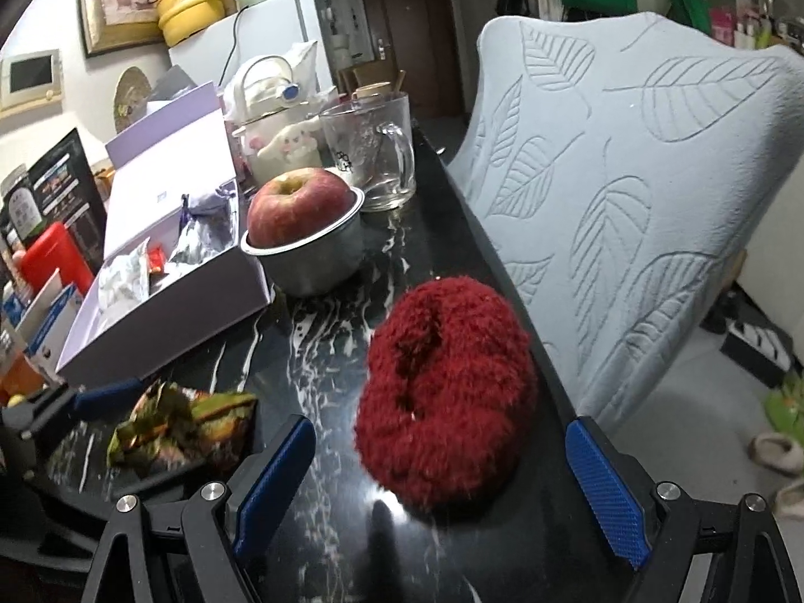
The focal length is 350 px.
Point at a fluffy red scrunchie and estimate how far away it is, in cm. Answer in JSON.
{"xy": [445, 398], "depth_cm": 12.3}
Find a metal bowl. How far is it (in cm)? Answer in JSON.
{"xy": [313, 265], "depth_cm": 21.3}
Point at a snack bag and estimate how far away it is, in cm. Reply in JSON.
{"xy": [180, 426], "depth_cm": 12.3}
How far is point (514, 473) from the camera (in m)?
0.142
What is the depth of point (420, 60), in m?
2.911
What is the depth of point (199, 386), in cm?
19.8
